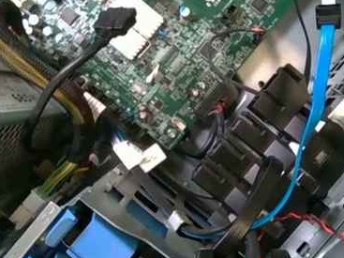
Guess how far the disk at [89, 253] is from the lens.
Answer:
The disk at [89, 253] sits about 189 mm away.
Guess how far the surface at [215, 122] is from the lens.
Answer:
The surface at [215, 122] sits about 308 mm away.
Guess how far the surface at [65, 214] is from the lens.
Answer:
The surface at [65, 214] sits about 188 mm away.
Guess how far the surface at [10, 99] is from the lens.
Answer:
The surface at [10, 99] sits about 246 mm away.
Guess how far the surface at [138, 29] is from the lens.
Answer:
The surface at [138, 29] sits about 304 mm away.
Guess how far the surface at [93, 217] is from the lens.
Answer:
The surface at [93, 217] sits about 188 mm away.
